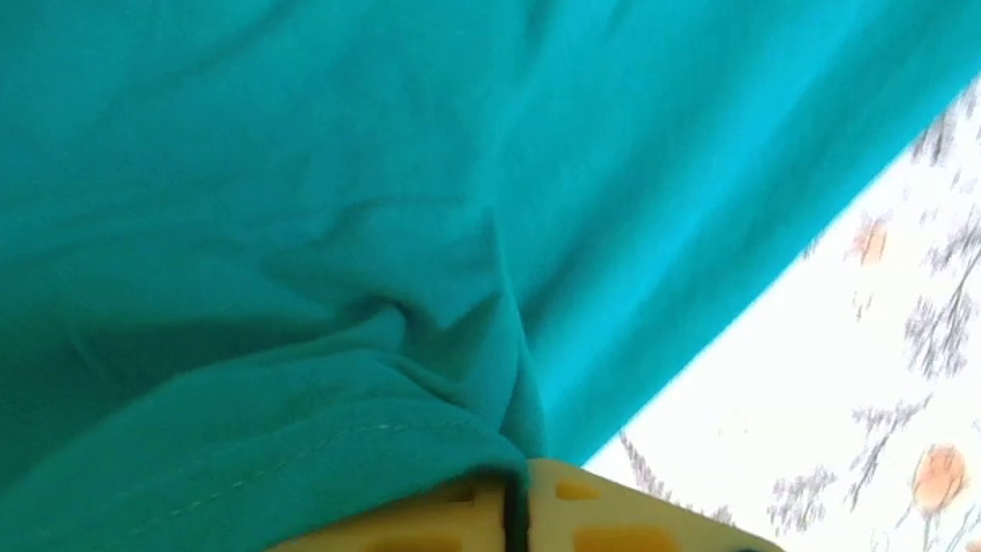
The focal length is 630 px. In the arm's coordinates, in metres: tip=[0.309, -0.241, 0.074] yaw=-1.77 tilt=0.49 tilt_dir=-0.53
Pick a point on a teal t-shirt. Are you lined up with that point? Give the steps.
Teal t-shirt: at (386, 170)
Where the gripper would land: (480, 419)
Offset right in the picture ≈ -0.019 m
Offset up in the picture ≈ 0.055 m
Picture right, in the arm's axes = (cos(yaw), sin(yaw)) = (cos(-1.77), sin(-1.77)) = (-0.198, -0.980)
Picture up, in the arm's axes = (-sin(yaw), cos(yaw)) = (0.980, -0.198)
Move = offset right × picture right + offset up × picture up = -0.019 × (-0.198, -0.980) + 0.055 × (0.980, -0.198) = (0.058, 0.008) m
Target = tip + move = (0.309, -0.241) + (0.058, 0.008) = (0.367, -0.233) m
Length of the move = √(0.058² + 0.008²) = 0.059 m
Lined up (within 0.02 m)? 0.059 ≥ 0.02, so no
